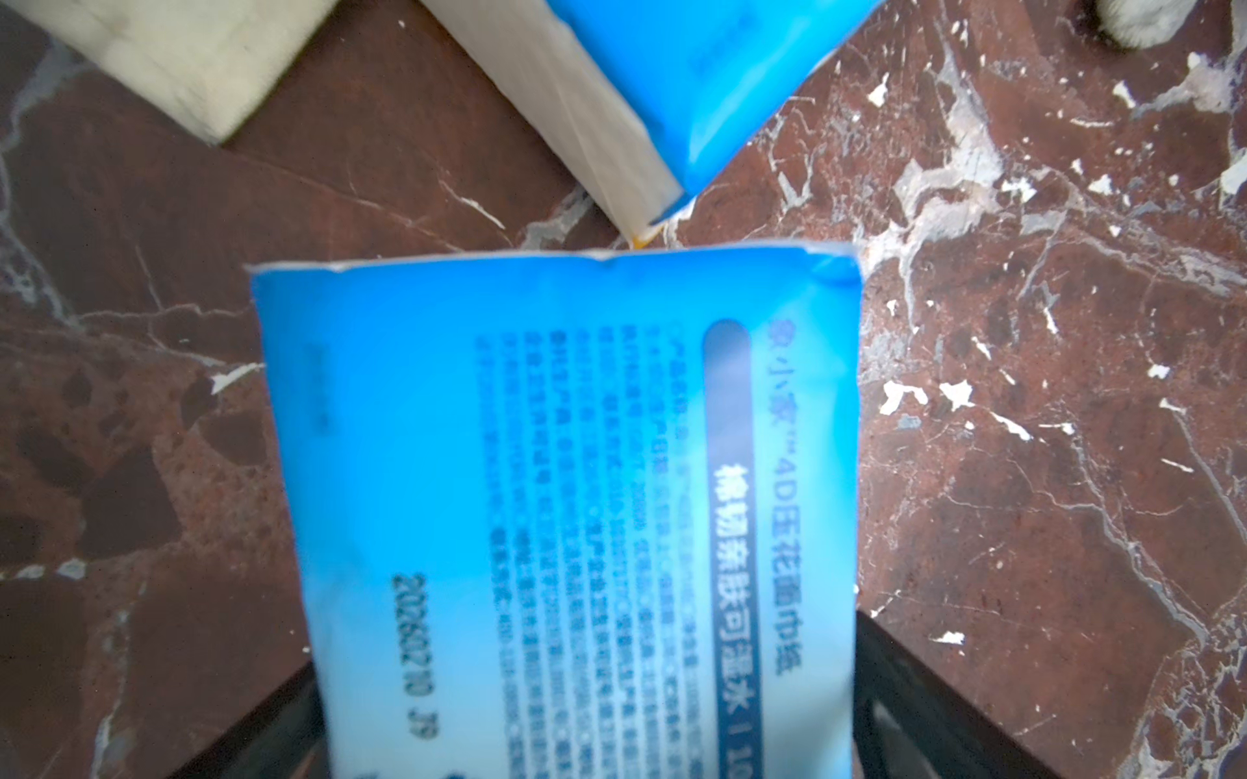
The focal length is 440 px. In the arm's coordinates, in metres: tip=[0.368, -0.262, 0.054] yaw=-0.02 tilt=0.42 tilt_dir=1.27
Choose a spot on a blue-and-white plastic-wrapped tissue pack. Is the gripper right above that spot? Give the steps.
Blue-and-white plastic-wrapped tissue pack: pixel (569, 433)
Spot straight below the gripper: (621, 634)
Error right in the picture ≈ -0.011 m
Error up in the picture ≈ 0.048 m
Picture right, in the arm's axes = (cos(yaw), sin(yaw)) = (cos(-0.02), sin(-0.02)) = (1.000, -0.020)
Picture up, in the arm's axes = (-sin(yaw), cos(yaw)) = (0.020, 1.000)
Move = error right · picture right + error up · picture up = -0.011 · (1.000, -0.020) + 0.048 · (0.020, 1.000) = (-0.010, 0.048) m
New position = tip + move = (0.368, -0.262) + (-0.010, 0.048) = (0.358, -0.214) m
Distance to move = √((-0.010)² + 0.048²) = 0.049 m
Lined up (within 0.02 m)? 0.049 ≥ 0.02, so no
